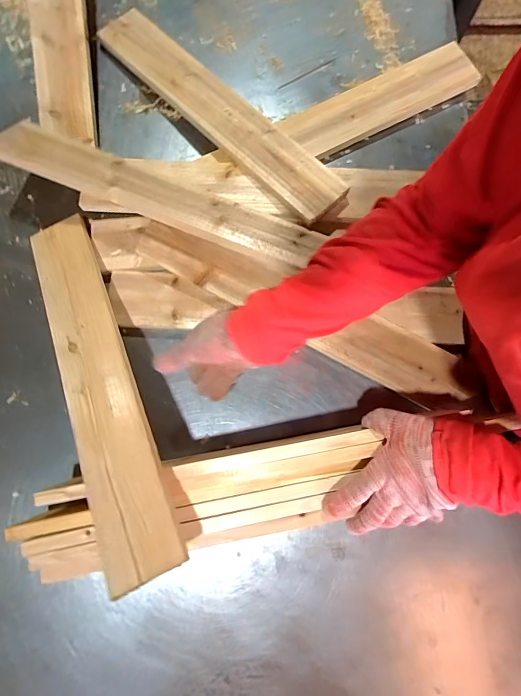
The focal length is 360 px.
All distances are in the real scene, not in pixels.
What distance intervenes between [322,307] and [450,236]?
0.404ft

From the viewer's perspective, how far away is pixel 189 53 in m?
0.58

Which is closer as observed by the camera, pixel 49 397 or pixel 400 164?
pixel 49 397

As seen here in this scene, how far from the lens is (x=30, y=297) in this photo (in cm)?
51.7

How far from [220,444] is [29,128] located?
515mm

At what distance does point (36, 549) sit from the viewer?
0.38 m

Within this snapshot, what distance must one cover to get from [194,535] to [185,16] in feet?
2.60

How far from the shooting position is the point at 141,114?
0.57 metres

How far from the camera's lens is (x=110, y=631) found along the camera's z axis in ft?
1.43

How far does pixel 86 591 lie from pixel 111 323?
338 mm

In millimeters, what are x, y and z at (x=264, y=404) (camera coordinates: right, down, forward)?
(5, 78, 492)

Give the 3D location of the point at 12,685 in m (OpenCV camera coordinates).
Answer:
(-0.292, 0.397, 0.422)

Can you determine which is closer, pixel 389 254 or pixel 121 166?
pixel 389 254

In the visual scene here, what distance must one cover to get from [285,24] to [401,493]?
2.429ft

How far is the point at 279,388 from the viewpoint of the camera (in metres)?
0.50

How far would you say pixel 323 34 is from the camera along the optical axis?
60.2 centimetres

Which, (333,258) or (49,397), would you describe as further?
(49,397)

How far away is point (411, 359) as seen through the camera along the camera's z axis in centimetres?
47.6

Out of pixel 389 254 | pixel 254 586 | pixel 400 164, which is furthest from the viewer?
pixel 400 164

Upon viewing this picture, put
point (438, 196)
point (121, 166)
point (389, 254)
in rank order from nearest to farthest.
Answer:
1. point (438, 196)
2. point (389, 254)
3. point (121, 166)

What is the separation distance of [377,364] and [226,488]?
0.25 m

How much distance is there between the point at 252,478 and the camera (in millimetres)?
390

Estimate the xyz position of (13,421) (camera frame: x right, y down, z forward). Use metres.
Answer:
(-0.330, 0.098, 0.478)
